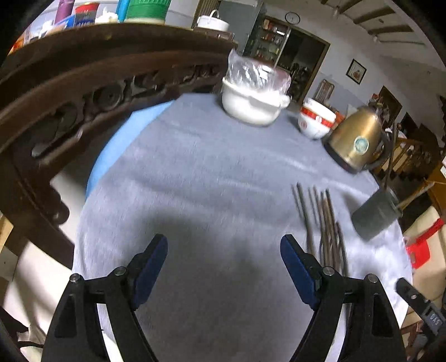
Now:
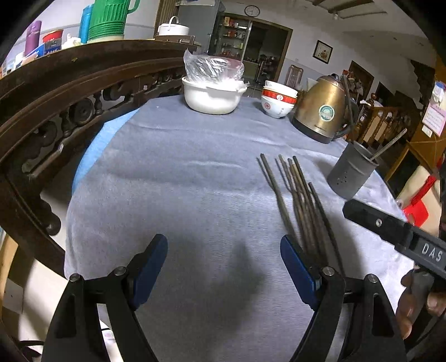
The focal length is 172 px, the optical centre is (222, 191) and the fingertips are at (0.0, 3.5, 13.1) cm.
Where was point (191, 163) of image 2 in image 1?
[225, 182]
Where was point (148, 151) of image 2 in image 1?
[179, 158]
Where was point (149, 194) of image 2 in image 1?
[178, 213]
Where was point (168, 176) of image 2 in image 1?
[199, 193]
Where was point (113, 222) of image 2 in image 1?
[134, 241]
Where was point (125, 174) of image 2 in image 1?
[152, 182]
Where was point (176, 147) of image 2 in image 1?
[210, 159]
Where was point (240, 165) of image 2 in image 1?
[275, 192]
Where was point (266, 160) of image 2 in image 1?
[301, 191]
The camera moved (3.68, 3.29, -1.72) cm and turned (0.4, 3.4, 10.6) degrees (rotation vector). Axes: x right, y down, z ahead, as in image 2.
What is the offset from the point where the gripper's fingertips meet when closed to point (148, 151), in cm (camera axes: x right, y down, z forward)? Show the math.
Same point in image 1: (179, 158)
Lens distortion: too large to triangulate
Estimated depth ≈ 25.9 cm
Right of the camera ≈ -12.2 cm
Down from the camera ≈ -6.5 cm
Offset = (right, down, depth) - fingertips = (-12.2, -6.5, 25.9) - (0.0, 3.5, 13.1) = (-12.2, -10.0, 12.8) cm
If I closed now, would that point be between the fingertips? no
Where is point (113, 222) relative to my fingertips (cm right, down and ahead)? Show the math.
Same point in image 1: (134, 241)
Lens distortion: too large to triangulate
Estimated depth ≈ 16.2 cm
Right of the camera ≈ -12.3 cm
Down from the camera ≈ 3.5 cm
Offset = (right, down, depth) - fingertips = (-12.3, 3.5, 16.2) - (0.0, 3.5, 13.1) = (-12.3, 0.0, 3.1) cm
If I closed now, would that point be between the fingertips? no
